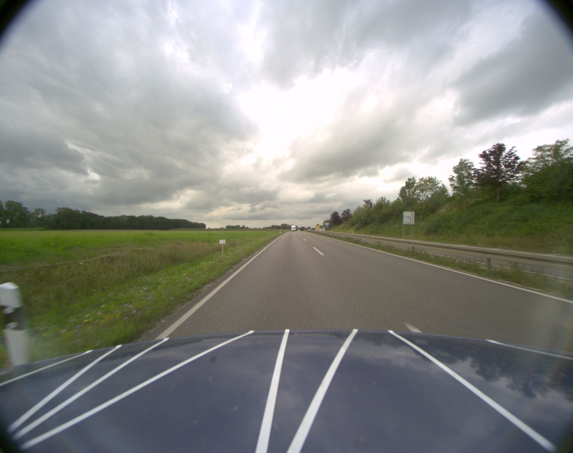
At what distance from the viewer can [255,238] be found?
32.1 metres

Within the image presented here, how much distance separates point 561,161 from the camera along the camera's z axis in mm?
19368

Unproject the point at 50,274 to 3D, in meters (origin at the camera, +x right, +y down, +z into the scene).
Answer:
(-6.67, 1.29, 5.65)

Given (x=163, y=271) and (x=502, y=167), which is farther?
(x=502, y=167)

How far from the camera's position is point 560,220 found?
668 inches

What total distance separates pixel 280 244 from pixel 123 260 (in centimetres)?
1266

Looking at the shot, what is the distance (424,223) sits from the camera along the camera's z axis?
29.3 meters

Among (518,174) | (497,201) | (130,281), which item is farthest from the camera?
(497,201)

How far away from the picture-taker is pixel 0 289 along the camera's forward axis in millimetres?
4651

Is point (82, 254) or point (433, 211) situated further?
point (433, 211)

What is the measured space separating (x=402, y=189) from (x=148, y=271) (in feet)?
151

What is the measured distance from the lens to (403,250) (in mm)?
12800

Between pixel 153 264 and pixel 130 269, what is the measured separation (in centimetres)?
90

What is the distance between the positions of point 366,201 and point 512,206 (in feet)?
146

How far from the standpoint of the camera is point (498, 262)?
19.5ft

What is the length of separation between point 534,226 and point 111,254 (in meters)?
30.8

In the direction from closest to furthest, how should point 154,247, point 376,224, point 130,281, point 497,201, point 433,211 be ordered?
1. point 130,281
2. point 154,247
3. point 497,201
4. point 433,211
5. point 376,224

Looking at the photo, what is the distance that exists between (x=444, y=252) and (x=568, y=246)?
14.9 meters

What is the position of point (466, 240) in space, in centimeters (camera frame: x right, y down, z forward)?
(1988, 131, 2241)

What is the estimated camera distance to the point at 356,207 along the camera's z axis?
213 feet

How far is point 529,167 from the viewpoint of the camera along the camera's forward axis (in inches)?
850

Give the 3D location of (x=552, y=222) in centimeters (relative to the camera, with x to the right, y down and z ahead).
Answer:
(2255, -51, 1710)

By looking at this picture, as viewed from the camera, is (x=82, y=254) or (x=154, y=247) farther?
(x=154, y=247)
